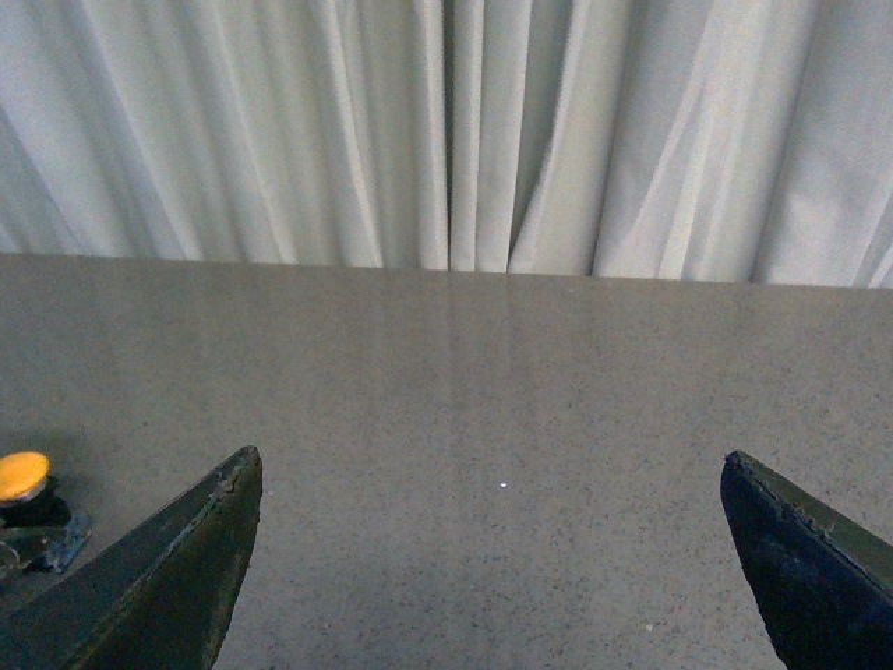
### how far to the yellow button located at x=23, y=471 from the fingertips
34.2 cm

